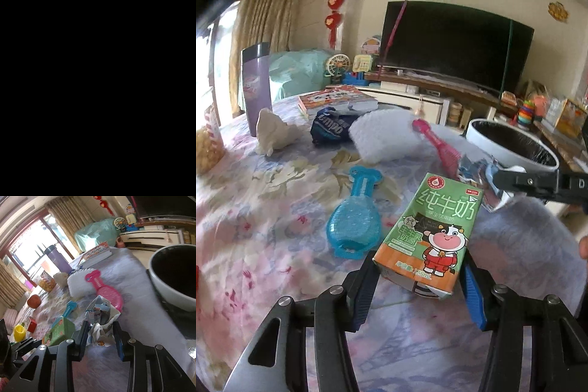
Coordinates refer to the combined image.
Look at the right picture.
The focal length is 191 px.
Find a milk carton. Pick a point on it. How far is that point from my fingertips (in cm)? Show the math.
Where the fingertips would meet: at (419, 258), depth: about 13.1 cm
Milk carton: at (431, 232), depth: about 11.4 cm
Forward = object depth - fingertip depth = 11.4 - 13.1 = -1.7 cm
Right of the fingertips: about 0.7 cm
Down from the fingertips: about -2.0 cm
Straight-line distance = sqrt(forward^2 + right^2 + down^2) = sqrt((-1.7)^2 + 0.7^2 + (-2.0)^2) = 2.7 cm
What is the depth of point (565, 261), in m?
0.169
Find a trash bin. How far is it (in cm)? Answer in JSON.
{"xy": [512, 142], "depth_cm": 38.4}
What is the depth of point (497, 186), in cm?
16.2
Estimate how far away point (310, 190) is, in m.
0.181
